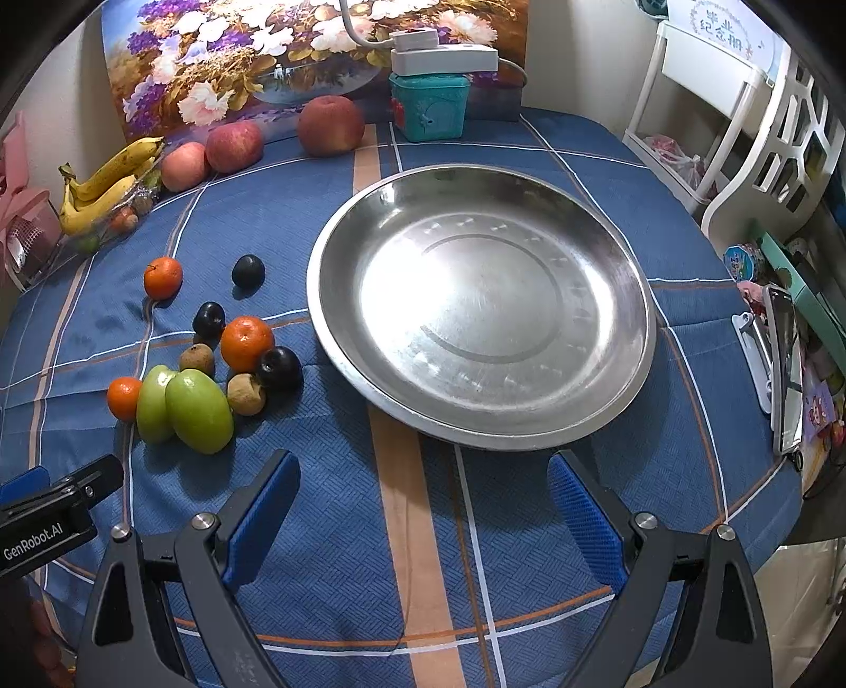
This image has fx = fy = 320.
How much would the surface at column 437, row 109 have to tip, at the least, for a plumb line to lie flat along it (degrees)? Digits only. 1
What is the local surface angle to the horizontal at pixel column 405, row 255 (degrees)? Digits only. 3
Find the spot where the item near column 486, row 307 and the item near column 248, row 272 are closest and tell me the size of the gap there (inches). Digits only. 2.1
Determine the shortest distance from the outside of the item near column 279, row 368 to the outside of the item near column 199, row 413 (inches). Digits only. 0.9
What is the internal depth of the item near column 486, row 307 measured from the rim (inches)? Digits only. 1.2
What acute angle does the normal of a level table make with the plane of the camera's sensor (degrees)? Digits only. 62
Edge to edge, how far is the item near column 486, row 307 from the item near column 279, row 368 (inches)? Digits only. 0.7
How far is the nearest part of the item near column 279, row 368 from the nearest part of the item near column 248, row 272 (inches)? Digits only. 3.1
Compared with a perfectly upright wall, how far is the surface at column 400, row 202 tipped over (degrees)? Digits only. 37
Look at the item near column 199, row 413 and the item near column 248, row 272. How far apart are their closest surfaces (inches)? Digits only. 3.4
